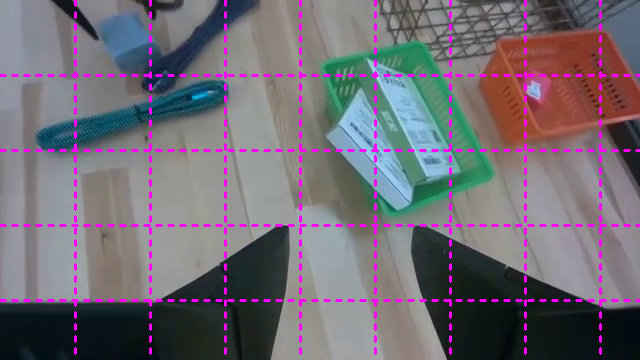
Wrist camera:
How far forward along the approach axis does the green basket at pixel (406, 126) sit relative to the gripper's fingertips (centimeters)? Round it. 17cm
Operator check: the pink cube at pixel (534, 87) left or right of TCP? right
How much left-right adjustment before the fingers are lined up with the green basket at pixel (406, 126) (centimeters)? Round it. 6cm right
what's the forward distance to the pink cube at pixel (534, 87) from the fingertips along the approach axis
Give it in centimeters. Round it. 27cm
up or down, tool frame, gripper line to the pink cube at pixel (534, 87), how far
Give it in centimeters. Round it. 3cm up
